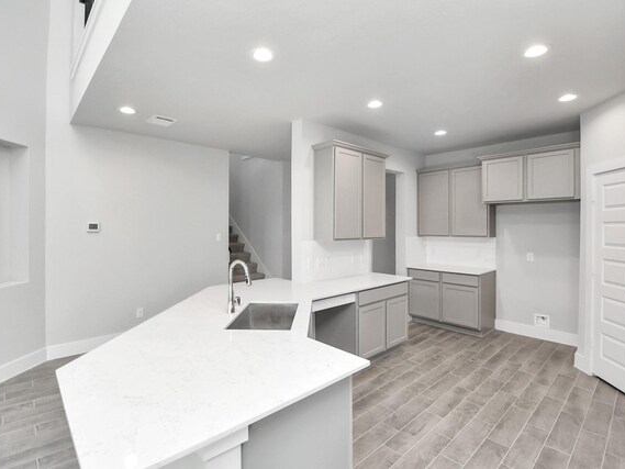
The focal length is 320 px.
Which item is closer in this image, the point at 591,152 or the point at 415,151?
the point at 591,152

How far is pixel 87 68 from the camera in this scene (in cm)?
272

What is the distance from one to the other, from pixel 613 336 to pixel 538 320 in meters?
1.36

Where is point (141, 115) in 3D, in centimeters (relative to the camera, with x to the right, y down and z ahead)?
(-178, -123, 332)

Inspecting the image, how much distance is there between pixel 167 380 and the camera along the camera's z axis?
1257 mm

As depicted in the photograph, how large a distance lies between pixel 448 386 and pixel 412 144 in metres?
3.19

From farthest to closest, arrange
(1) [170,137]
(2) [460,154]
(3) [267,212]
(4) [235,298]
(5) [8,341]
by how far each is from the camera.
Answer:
(3) [267,212] → (2) [460,154] → (1) [170,137] → (5) [8,341] → (4) [235,298]

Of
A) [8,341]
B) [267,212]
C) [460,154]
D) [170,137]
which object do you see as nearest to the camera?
[8,341]

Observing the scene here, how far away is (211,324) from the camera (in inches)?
78.7

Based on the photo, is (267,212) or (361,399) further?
(267,212)

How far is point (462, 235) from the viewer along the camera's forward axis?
4.77 metres

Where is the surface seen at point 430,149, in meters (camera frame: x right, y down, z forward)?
(1.83, -1.32, 5.06)

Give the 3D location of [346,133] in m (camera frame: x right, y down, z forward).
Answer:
(0.42, -1.25, 4.01)

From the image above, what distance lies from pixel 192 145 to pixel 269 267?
2749 millimetres

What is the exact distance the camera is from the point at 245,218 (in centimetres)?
689

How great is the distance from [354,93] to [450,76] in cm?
78

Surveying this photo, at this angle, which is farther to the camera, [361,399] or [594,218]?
[594,218]

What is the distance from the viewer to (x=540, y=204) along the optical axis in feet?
14.2

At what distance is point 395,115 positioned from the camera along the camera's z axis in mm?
3439

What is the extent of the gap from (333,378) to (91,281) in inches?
141

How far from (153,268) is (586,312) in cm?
496

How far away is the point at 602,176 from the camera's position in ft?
10.4

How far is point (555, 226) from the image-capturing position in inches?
167
